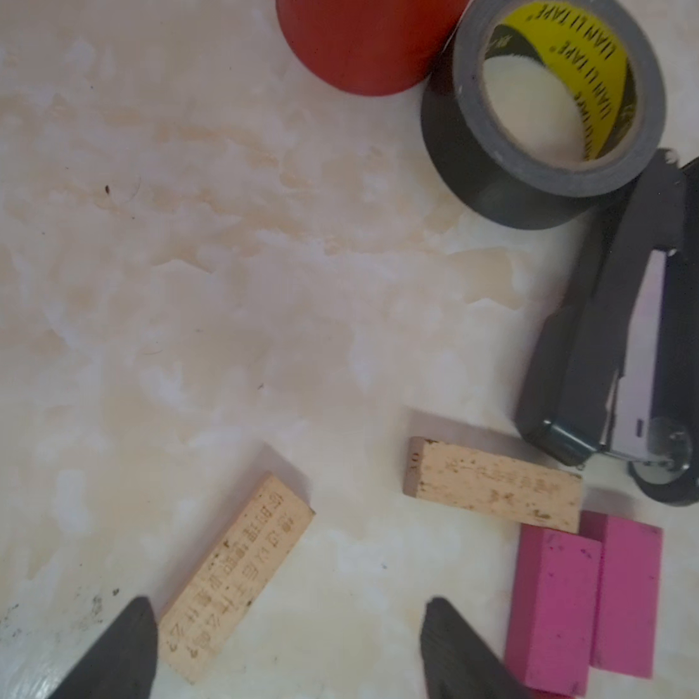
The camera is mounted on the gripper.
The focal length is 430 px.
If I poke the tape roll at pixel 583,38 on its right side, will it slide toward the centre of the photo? yes
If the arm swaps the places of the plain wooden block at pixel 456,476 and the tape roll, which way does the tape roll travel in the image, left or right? left
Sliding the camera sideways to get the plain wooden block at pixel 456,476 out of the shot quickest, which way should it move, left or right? left
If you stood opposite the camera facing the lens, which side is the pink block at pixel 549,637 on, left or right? left
